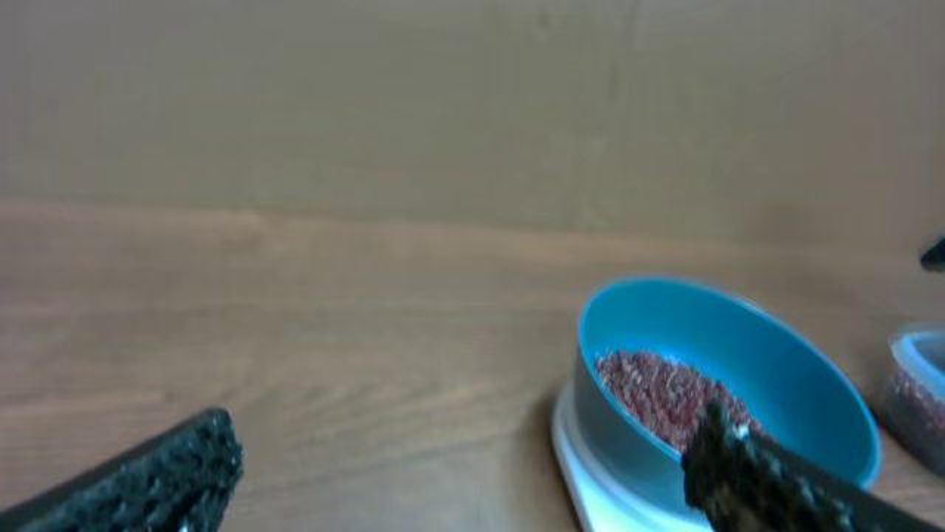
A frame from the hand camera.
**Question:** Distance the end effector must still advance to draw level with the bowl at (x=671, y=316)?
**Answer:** Approximately 23.6cm

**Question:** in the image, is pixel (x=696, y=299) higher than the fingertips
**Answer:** Yes

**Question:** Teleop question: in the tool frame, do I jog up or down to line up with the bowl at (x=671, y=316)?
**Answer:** Down

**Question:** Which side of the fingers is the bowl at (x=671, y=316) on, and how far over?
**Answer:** Right 14.9cm

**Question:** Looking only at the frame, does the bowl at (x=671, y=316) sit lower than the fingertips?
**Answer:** No

